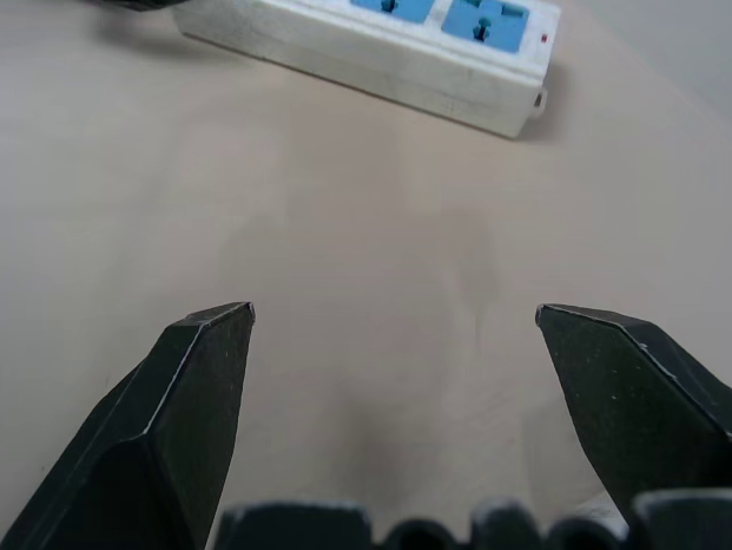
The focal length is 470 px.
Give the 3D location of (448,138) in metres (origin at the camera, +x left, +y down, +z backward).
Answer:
(-0.039, -0.064, -0.219)

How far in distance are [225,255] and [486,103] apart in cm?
13.6

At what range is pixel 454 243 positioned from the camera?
19.1cm

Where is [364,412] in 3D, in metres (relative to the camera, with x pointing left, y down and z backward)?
(0.000, 0.045, -0.152)

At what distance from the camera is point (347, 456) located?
14.4cm

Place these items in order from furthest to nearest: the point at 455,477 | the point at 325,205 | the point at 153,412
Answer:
the point at 325,205 > the point at 455,477 > the point at 153,412

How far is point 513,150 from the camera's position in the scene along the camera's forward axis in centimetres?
22.0

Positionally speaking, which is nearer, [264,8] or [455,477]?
[455,477]

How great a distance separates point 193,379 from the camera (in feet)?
0.226

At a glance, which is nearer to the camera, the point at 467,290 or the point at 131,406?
the point at 131,406

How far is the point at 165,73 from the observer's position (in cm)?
21.8

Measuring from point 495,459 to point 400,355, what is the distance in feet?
0.149

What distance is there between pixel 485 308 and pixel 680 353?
0.109m

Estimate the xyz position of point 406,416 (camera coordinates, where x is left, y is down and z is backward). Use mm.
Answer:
(-13, 47, -154)

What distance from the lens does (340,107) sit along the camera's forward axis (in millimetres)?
220

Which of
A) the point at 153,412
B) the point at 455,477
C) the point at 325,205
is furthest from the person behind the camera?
the point at 325,205

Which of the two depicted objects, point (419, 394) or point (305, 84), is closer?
point (419, 394)

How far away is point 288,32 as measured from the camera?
21.4 cm

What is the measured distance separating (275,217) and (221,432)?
11.9 cm

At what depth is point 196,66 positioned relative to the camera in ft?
0.732

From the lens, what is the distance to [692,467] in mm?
61

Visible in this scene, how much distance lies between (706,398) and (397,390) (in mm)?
105

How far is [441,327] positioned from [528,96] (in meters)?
0.113
